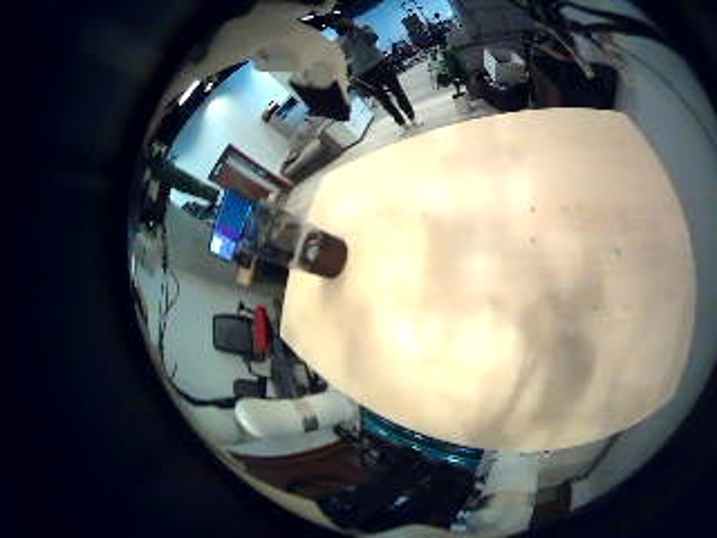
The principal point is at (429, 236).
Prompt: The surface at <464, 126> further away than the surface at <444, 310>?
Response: yes

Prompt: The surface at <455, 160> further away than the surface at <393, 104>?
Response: no

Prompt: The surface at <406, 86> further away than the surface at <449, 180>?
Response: yes

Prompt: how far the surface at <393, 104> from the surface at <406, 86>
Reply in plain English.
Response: Roughly 80.8 inches in a straight line.

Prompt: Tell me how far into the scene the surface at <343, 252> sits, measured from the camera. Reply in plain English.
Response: It's roughly 16.2 inches from the lens.

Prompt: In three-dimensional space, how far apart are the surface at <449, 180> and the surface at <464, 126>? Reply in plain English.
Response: Looks like 8.0 inches.

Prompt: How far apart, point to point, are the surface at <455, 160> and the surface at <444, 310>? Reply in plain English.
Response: Around 13.2 inches.

